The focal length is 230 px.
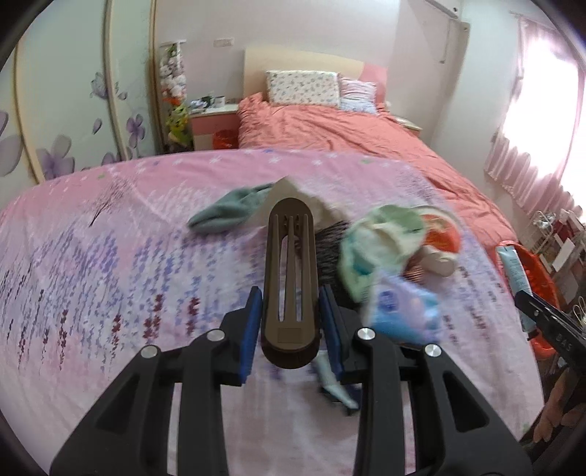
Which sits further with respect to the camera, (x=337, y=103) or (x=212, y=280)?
(x=337, y=103)

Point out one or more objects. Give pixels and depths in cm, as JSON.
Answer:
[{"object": "pink floral table cover", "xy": [110, 264], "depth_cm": 19.8}, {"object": "teal towel", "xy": [231, 212], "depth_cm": 24.5}]

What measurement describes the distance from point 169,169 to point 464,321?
0.500 m

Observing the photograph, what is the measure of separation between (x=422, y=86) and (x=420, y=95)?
0.119 meters

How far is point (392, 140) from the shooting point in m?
1.375

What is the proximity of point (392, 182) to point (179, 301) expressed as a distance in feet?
1.271

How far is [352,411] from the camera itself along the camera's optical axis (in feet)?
0.419

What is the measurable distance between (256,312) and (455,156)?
318.1 centimetres

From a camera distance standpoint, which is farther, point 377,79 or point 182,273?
point 377,79

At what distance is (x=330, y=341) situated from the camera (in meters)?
0.080

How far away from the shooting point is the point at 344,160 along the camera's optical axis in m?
0.417

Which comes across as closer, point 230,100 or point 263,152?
point 263,152

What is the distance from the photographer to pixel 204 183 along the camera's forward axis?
0.320 meters

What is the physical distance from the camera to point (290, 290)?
0.120 m

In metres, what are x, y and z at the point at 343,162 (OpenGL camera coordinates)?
(0.101, 0.152, -0.414)

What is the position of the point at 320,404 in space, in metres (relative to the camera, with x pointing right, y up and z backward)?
(0.021, -0.124, -0.136)

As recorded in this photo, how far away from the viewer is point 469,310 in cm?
19.9

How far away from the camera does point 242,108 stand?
1518mm
